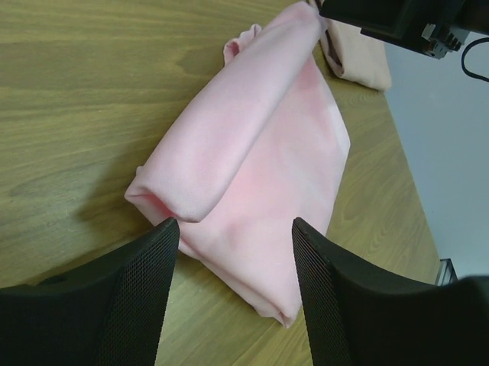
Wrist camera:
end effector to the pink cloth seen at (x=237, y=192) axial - 0.059 m.
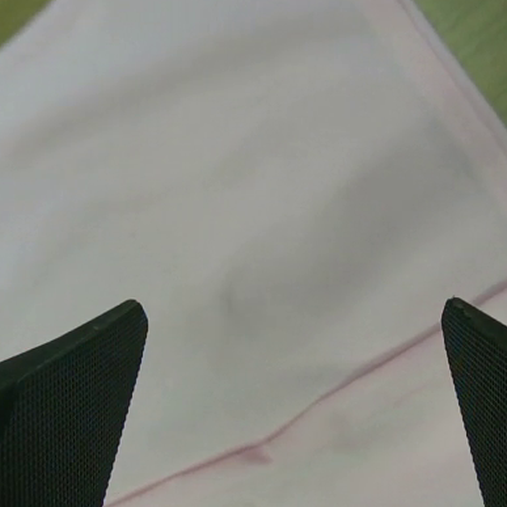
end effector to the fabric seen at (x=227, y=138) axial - 0.132 m.
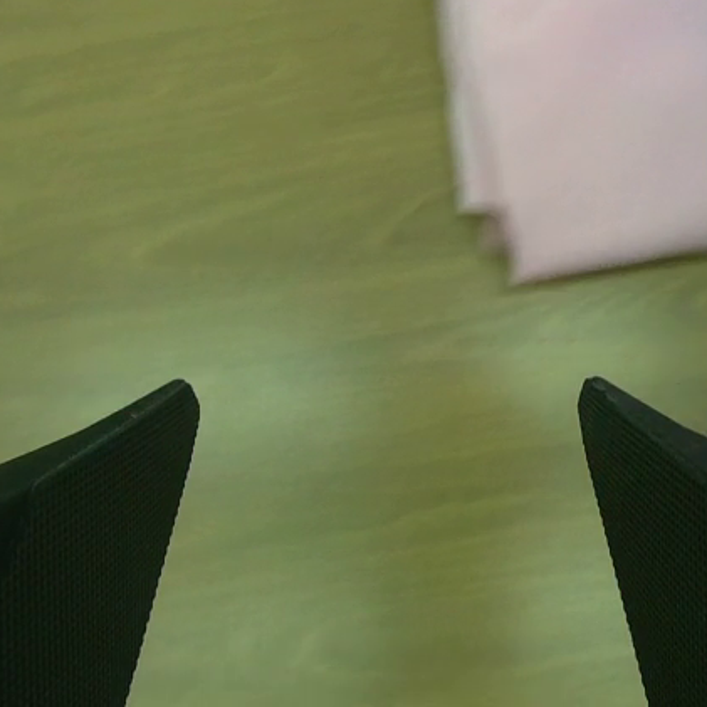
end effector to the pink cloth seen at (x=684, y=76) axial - 0.201 m.
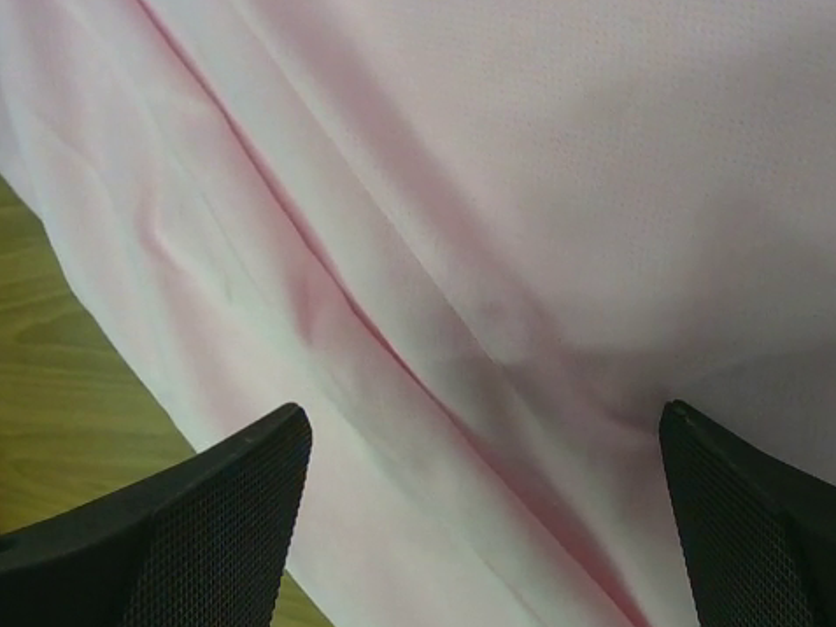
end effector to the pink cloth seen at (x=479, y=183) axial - 0.045 m.
